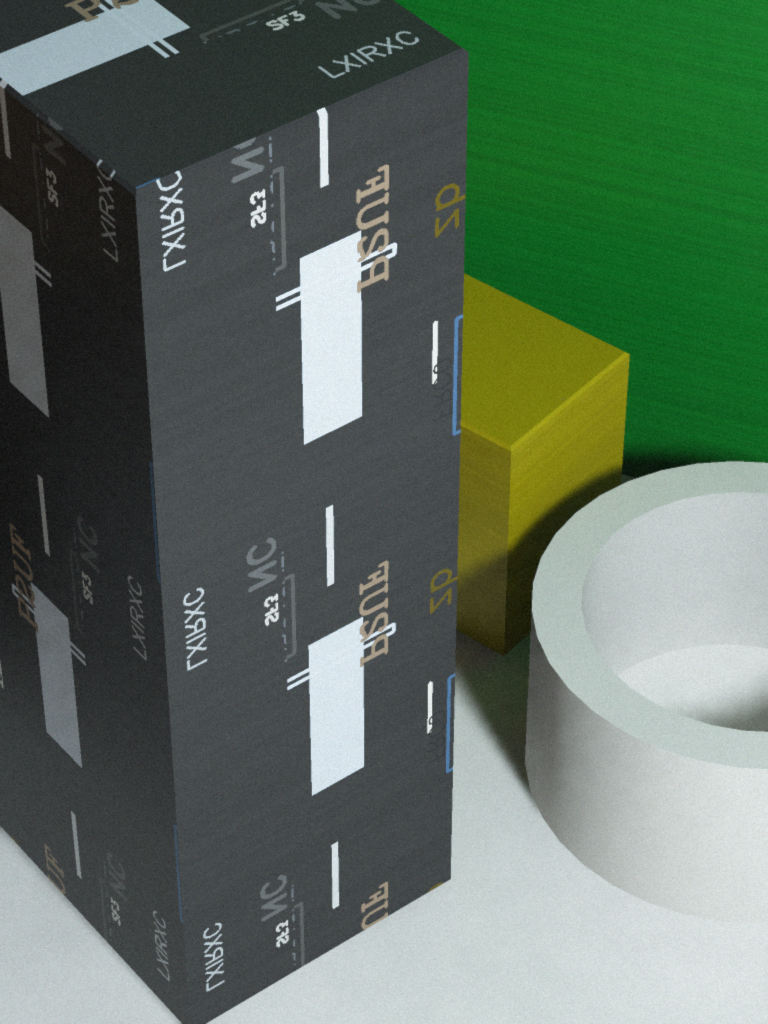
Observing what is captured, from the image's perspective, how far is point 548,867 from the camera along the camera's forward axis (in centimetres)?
67.4

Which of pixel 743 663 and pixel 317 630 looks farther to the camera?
pixel 743 663

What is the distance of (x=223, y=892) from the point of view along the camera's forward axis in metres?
0.62

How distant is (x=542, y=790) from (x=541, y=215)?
0.466ft

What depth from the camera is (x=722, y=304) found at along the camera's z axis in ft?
2.38

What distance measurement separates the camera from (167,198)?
19.75 inches

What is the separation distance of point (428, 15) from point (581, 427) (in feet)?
0.33

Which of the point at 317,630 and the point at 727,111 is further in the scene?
the point at 727,111

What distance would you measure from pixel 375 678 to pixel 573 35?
170 mm

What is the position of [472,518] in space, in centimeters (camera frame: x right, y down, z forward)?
(2.0, 0.1, 70.2)

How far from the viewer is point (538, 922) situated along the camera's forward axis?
2.172ft

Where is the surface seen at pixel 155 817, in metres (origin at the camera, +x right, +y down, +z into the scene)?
(-0.045, 0.060, 0.604)

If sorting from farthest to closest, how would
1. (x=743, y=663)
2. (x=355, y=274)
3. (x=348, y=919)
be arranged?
(x=743, y=663)
(x=348, y=919)
(x=355, y=274)

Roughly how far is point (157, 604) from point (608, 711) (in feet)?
0.41

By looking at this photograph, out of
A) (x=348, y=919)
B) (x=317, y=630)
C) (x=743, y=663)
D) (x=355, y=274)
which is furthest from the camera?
(x=743, y=663)

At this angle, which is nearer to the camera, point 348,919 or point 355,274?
point 355,274

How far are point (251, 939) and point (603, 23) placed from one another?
220 mm

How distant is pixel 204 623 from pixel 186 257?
0.277 feet

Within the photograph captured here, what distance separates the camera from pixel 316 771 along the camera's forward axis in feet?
2.02

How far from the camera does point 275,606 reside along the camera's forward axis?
57.8cm

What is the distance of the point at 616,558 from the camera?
691mm

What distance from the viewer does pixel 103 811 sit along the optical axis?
2.053 ft

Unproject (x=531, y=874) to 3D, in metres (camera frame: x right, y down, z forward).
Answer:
(0.032, 0.080, 0.672)
